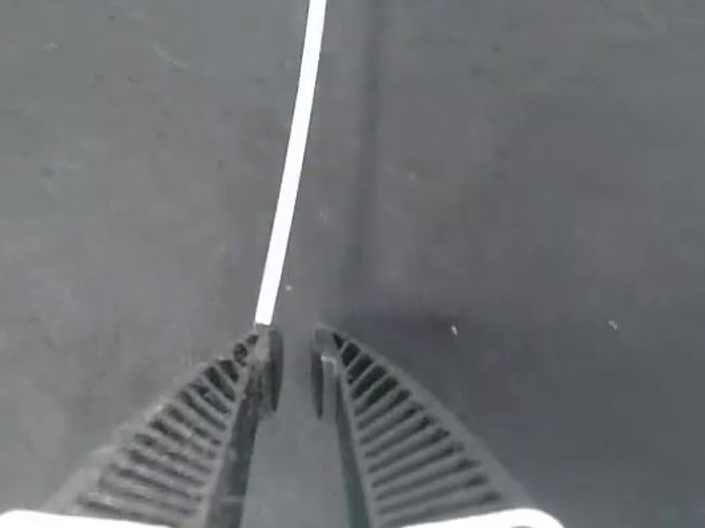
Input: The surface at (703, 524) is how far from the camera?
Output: 12.8 centimeters
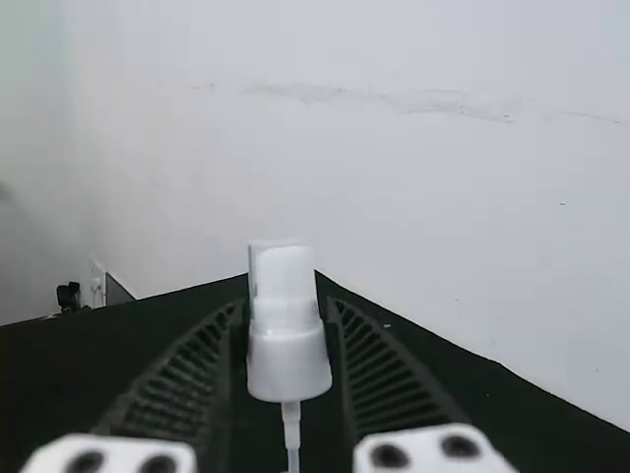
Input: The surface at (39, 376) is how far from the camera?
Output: 35.0 centimeters
